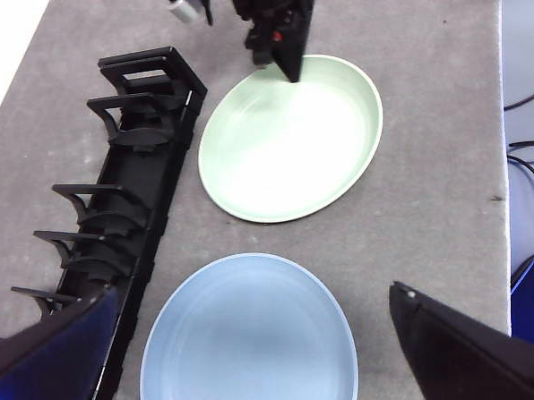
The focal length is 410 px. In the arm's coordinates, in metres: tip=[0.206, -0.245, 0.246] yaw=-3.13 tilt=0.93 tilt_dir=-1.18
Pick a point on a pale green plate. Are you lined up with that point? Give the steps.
Pale green plate: at (286, 147)
Going straight down, the gripper lands at: (389, 375)
Offset right in the image ≈ -0.069 m
Offset up in the image ≈ 0.234 m
Image right, in the arm's axes = (cos(yaw), sin(yaw)) = (cos(-3.13), sin(-3.13)) = (-1.000, -0.012)
Image up, in the arm's axes = (-sin(yaw), cos(yaw)) = (0.012, -1.000)
Move = offset right × image right + offset up × image up = -0.069 × (-1.000, -0.012) + 0.234 × (0.012, -1.000) = (0.072, -0.233) m
New position = tip + move = (0.206, -0.245) + (0.072, -0.233) = (0.278, -0.478) m
Distance to move = √(0.072² + (-0.233)²) = 0.244 m
Lined up (within 0.02 m)? 0.244 ≥ 0.02, so no
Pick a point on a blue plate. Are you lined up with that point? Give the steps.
Blue plate: at (250, 348)
Going straight down, the gripper lands at: (389, 375)
Offset right in the image ≈ -0.117 m
Offset up in the image ≈ 0.027 m
Image right, in the arm's axes = (cos(yaw), sin(yaw)) = (cos(-3.13), sin(-3.13)) = (-1.000, -0.012)
Image up, in the arm's axes = (-sin(yaw), cos(yaw)) = (0.012, -1.000)
Move = offset right × image right + offset up × image up = -0.117 × (-1.000, -0.012) + 0.027 × (0.012, -1.000) = (0.117, -0.026) m
New position = tip + move = (0.206, -0.245) + (0.117, -0.026) = (0.323, -0.271) m
Distance to move = √(0.117² + (-0.026)²) = 0.120 m
Lined up (within 0.02 m)? 0.120 ≥ 0.02, so no
